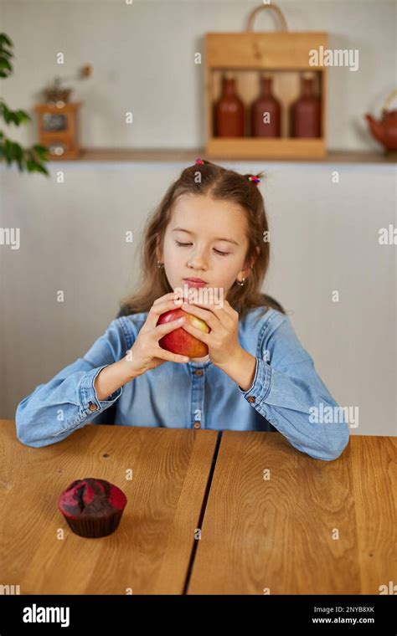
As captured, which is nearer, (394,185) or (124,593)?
(124,593)

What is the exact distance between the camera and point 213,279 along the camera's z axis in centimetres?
164

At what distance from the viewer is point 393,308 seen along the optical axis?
2990 mm

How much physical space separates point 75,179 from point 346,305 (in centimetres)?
112

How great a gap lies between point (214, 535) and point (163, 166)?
1.92 meters

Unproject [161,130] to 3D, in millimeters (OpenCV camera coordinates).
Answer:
(-148, -745, 3176)

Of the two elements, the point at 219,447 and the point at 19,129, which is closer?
the point at 219,447

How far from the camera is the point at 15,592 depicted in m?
1.11

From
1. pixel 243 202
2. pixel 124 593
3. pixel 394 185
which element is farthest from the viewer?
pixel 394 185

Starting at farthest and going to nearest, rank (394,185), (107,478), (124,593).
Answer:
(394,185), (107,478), (124,593)

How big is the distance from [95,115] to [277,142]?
735 mm

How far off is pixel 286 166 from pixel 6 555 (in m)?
2.07

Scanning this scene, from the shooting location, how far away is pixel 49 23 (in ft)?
10.1

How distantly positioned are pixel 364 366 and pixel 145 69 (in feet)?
4.68

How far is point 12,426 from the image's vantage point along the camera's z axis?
1.64m

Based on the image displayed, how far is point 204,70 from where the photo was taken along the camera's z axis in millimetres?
3068

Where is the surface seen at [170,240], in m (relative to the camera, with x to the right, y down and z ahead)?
(-0.06, -0.16, 1.68)

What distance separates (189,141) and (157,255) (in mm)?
1446

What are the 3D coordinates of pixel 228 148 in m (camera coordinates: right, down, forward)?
(0.11, -0.64, 3.04)

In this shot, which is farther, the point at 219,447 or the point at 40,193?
the point at 40,193

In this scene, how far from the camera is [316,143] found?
3006 mm

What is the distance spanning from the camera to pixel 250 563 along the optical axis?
1.16m

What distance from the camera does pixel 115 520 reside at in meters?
1.22
